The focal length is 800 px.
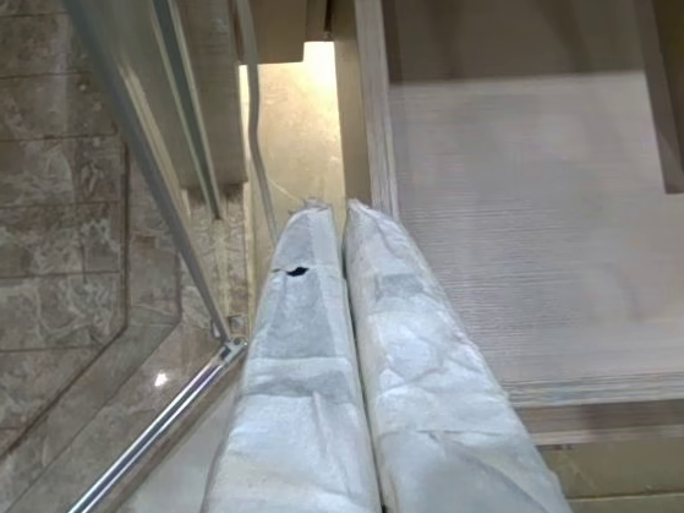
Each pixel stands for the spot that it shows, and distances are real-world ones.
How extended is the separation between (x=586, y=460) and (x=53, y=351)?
538mm

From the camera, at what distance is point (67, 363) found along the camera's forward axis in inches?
29.89

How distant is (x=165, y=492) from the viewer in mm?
752

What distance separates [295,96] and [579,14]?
13.37 inches

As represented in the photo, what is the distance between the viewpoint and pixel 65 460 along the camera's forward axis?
0.73 meters

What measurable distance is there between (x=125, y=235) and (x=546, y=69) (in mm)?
436

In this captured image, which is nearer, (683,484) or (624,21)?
(624,21)

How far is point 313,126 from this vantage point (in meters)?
0.88

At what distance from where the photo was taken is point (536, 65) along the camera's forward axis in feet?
2.09

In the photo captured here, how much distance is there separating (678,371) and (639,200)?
0.424 feet

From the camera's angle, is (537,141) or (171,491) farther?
(171,491)

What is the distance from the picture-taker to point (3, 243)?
787 mm

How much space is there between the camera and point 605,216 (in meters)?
0.61

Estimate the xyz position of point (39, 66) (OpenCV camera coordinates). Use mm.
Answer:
(-334, -206, 845)

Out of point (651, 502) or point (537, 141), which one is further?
point (651, 502)

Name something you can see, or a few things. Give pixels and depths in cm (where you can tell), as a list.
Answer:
- glass shower door (121, 64)
- drawer (586, 222): 61.0 cm

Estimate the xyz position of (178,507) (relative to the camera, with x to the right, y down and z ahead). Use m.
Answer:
(-0.162, 0.247, 0.754)

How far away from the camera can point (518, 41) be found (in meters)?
0.64
